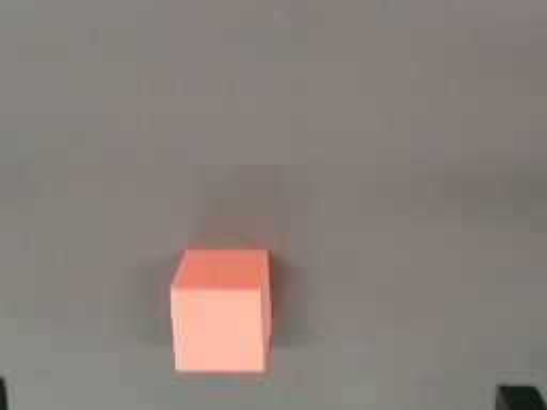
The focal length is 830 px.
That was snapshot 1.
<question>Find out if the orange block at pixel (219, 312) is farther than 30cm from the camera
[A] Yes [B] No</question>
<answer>[A]</answer>
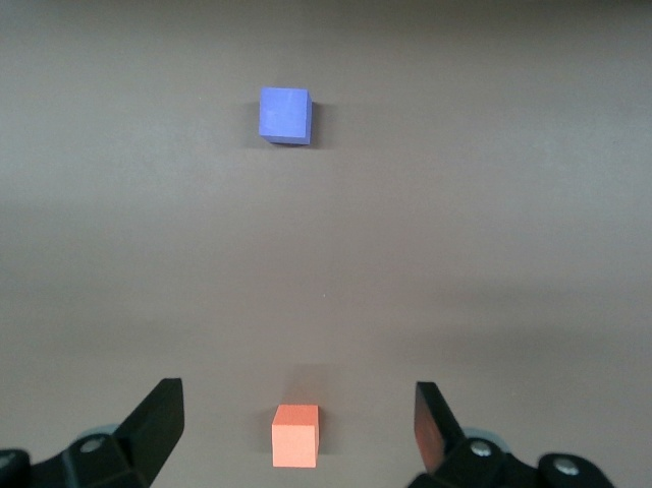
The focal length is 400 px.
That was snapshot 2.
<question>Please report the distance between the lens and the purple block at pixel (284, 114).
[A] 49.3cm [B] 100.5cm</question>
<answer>[A]</answer>
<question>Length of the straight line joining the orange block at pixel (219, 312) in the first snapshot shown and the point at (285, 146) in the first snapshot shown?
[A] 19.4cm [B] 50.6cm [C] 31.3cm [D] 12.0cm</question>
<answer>[D]</answer>
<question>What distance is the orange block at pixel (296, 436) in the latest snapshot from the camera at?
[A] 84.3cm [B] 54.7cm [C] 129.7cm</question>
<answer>[B]</answer>
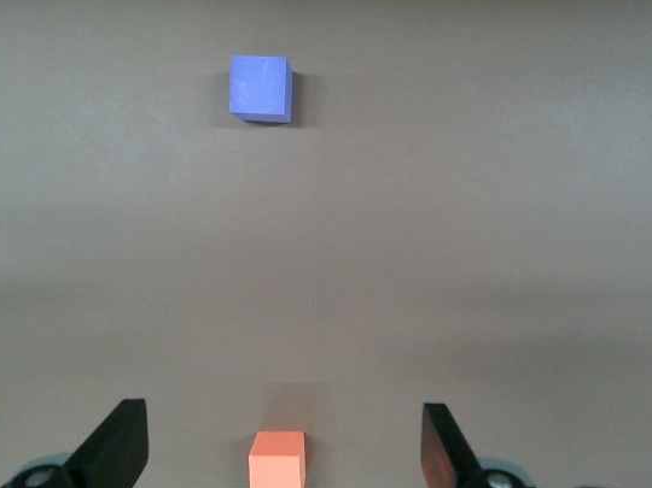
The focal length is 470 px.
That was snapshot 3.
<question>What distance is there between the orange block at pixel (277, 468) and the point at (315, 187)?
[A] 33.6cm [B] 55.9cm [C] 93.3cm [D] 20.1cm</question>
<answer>[A]</answer>
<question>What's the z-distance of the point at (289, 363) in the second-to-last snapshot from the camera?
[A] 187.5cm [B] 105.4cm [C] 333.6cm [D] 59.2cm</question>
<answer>[D]</answer>
